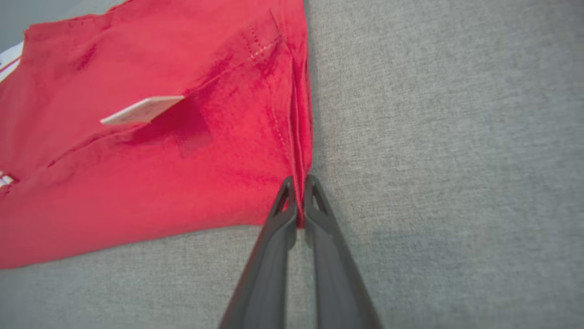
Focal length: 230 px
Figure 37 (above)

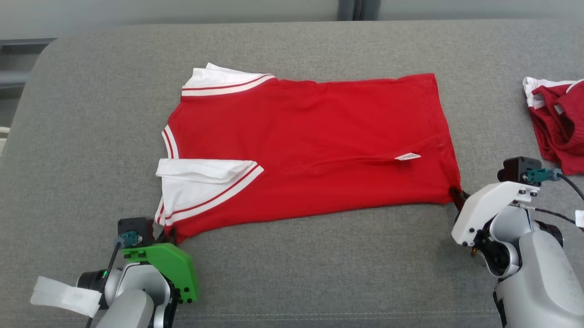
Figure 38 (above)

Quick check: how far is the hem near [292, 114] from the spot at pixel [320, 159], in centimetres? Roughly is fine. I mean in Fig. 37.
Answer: 3 centimetres
